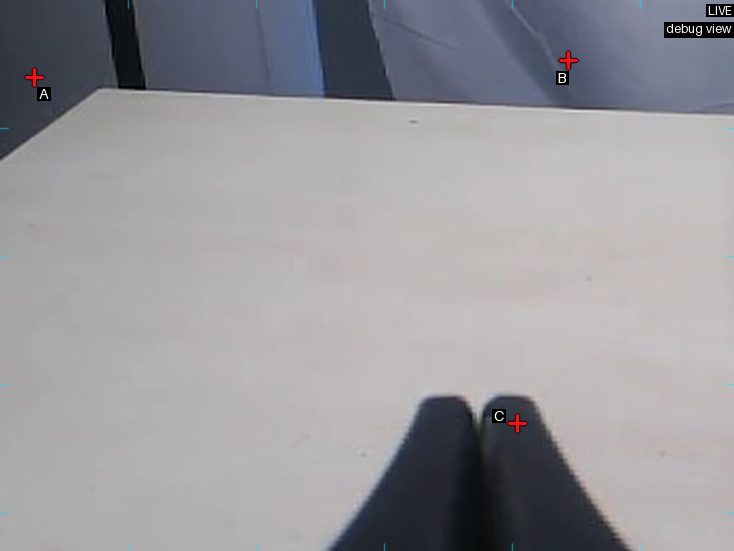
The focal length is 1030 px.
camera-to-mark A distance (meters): 1.301
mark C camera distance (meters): 0.109
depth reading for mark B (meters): 0.894
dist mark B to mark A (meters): 0.710
